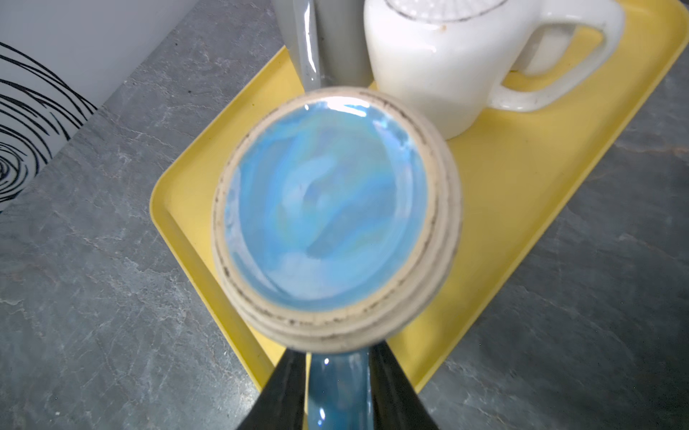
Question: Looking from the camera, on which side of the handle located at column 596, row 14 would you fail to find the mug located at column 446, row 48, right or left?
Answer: Right

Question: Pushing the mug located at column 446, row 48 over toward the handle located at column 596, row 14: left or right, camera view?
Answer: Right

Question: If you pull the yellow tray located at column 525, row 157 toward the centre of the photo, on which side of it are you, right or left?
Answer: Left

